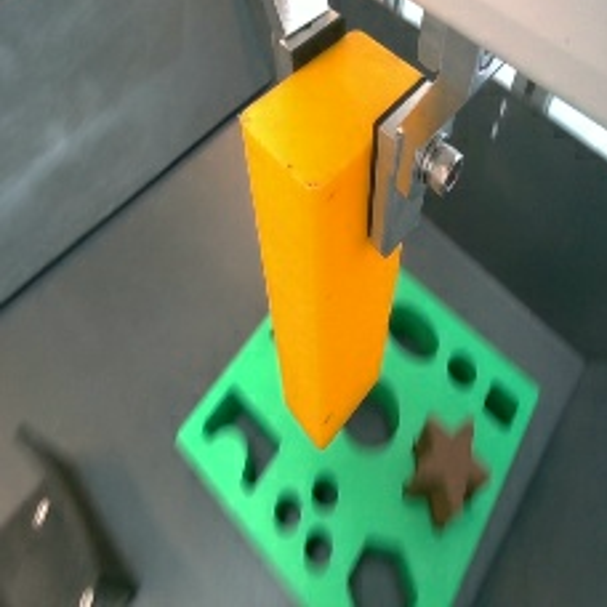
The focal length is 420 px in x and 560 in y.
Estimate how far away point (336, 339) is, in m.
0.181
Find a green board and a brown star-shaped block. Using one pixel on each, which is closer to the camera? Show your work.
Green board: at (318, 517), depth ≈ 32.7 cm
Brown star-shaped block: at (445, 475), depth ≈ 29.2 cm
Depths: 29.2 < 32.7
Closer: brown star-shaped block
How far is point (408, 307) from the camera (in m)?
0.411
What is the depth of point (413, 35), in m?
0.435
